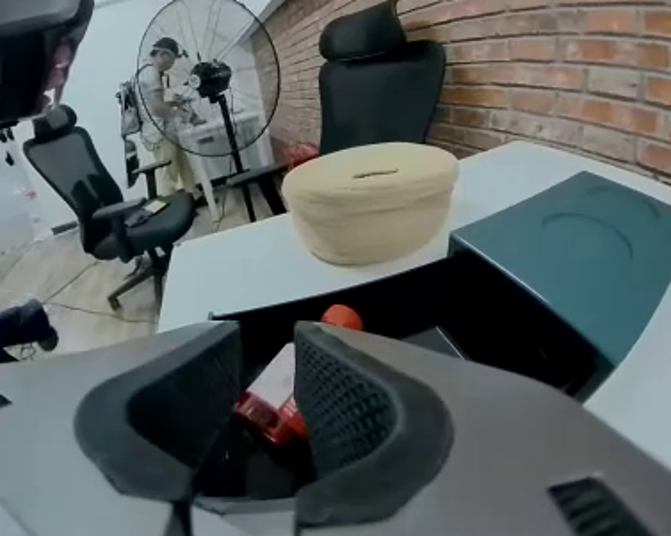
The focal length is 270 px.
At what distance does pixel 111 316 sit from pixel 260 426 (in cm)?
168.7

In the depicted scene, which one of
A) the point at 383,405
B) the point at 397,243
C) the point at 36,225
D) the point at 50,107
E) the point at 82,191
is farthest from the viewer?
the point at 36,225

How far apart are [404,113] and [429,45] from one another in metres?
0.204

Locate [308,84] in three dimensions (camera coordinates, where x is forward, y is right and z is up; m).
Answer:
(1.405, -0.122, 1.109)

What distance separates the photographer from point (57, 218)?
210.4 cm

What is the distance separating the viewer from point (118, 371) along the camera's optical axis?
0.062m

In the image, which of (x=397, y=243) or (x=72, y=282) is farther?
(x=72, y=282)

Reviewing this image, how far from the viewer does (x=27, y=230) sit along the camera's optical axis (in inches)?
77.87

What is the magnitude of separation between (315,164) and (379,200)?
0.132 metres

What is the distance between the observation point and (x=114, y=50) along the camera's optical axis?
1449mm

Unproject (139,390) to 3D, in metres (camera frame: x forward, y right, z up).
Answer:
(0.058, -0.047, -0.035)

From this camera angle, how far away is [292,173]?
1.083ft

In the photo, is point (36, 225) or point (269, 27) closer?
point (269, 27)

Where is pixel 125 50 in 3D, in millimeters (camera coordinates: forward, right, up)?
(1504, -1949, 2002)

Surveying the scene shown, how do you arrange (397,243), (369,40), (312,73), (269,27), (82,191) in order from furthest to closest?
(269,27) → (312,73) → (82,191) → (369,40) → (397,243)

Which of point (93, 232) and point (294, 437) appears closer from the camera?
point (294, 437)

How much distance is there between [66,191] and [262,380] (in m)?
1.390

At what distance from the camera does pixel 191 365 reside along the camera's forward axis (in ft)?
0.261

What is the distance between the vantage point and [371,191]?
0.256 meters

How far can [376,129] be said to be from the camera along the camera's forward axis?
80.2cm

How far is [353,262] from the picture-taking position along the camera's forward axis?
1.029ft

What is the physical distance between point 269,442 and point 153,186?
5.563 ft

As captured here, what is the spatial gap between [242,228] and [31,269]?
296.5 centimetres
